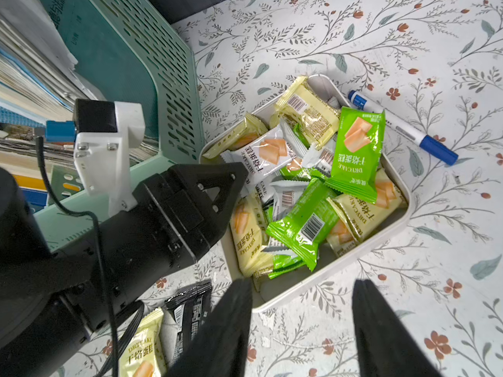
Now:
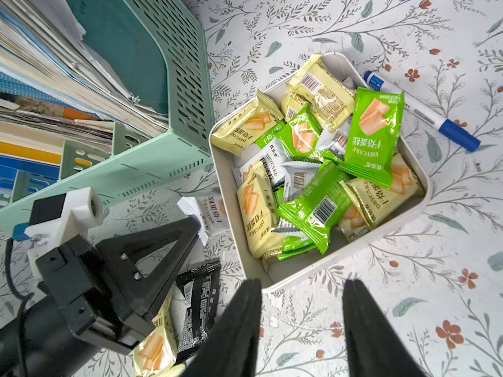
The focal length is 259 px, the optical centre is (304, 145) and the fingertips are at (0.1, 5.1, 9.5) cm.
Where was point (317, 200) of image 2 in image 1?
[305, 218]
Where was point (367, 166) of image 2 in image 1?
[352, 182]
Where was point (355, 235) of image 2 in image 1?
[343, 250]
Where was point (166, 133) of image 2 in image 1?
[157, 156]
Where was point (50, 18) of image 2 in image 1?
[44, 50]
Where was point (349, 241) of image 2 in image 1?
[338, 256]
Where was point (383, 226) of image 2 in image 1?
[370, 240]
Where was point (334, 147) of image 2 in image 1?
[320, 164]
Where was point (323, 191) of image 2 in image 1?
[311, 208]
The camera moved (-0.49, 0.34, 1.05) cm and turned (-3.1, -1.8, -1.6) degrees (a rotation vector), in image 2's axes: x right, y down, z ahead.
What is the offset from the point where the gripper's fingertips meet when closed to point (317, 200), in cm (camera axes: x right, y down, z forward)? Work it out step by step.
Same point in image 1: (305, 218)
Lens distortion: small
Without the rotation = (305, 218) rotated by (3.1, 1.8, 1.6) degrees = (311, 203)
Parallax in x = 311 - 317 = -6 px, too small to triangulate
Depth ~ 23.7 cm
Right of the camera ~ 1.2 cm
Down from the camera ~ 4.7 cm
Offset = (right, down, depth) - fingertips = (1.2, 4.7, 23.7) - (0.1, 5.1, 9.5) = (1.1, -0.4, 14.2) cm
Between the fingers? no
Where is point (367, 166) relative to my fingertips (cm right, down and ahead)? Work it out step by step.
Same point in image 1: (352, 182)
Lens distortion: small
Without the rotation = (352, 182) rotated by (3.1, 1.8, 1.6) degrees = (359, 169)
Parallax in x = 359 - 367 = -8 px, too small to triangulate
Depth ~ 24.0 cm
Right of the camera ~ 5.8 cm
Down from the camera ~ 1.8 cm
Offset = (right, down, depth) - fingertips = (5.8, 1.8, 24.0) - (0.1, 5.1, 9.5) = (5.7, -3.3, 14.5) cm
Between the fingers? no
